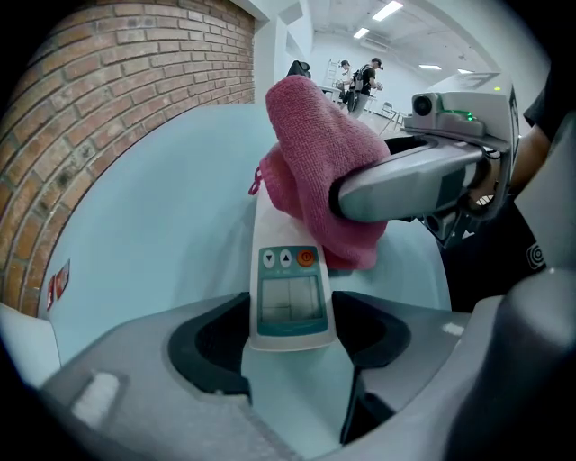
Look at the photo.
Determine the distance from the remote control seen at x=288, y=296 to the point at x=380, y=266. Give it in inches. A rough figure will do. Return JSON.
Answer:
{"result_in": 4}
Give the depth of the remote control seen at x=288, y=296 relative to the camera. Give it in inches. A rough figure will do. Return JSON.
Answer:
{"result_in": 3}
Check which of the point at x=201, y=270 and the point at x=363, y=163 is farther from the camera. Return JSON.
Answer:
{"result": "point at x=201, y=270"}
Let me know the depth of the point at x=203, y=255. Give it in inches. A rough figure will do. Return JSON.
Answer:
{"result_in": 4}
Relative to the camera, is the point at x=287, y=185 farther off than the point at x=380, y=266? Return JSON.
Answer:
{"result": false}
